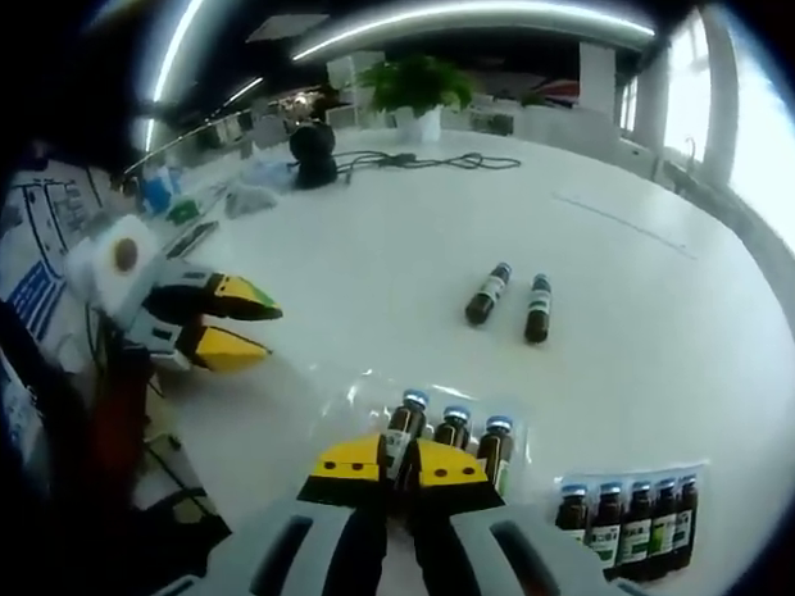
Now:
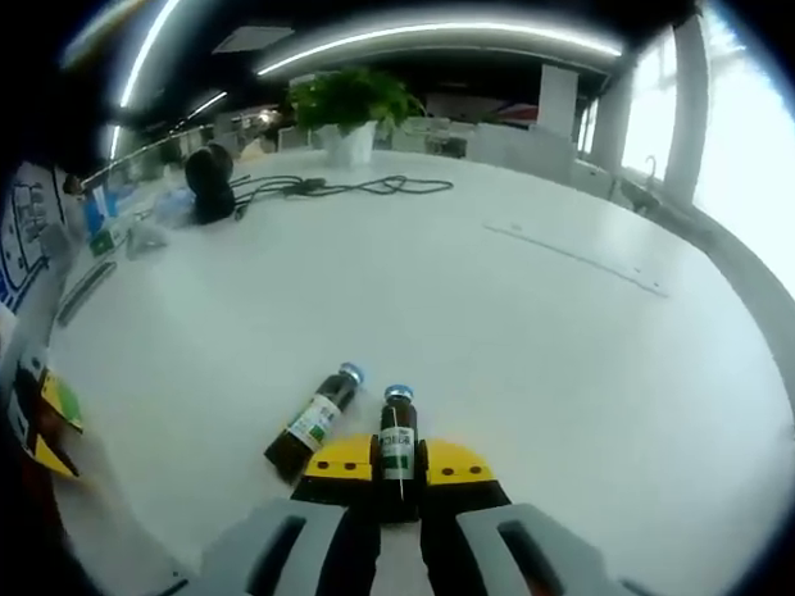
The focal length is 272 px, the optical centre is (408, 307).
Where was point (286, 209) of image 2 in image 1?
[384, 178]
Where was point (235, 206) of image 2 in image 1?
[338, 174]
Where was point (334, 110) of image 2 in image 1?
[405, 94]
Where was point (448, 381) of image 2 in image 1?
[557, 281]
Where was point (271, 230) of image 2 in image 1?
[388, 192]
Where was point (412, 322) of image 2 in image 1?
[527, 251]
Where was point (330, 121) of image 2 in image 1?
[403, 103]
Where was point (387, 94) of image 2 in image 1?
[453, 79]
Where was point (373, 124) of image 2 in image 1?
[441, 106]
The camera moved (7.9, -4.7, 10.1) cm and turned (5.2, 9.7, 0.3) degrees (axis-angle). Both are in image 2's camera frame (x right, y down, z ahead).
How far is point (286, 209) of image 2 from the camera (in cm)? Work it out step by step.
In image 1: (384, 178)
Lens distortion: too large to triangulate
Depth by eye ≈ 38.5 cm
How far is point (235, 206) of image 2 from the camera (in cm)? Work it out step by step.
In image 1: (338, 174)
Lens distortion: too large to triangulate
Depth by eye ≈ 40.5 cm
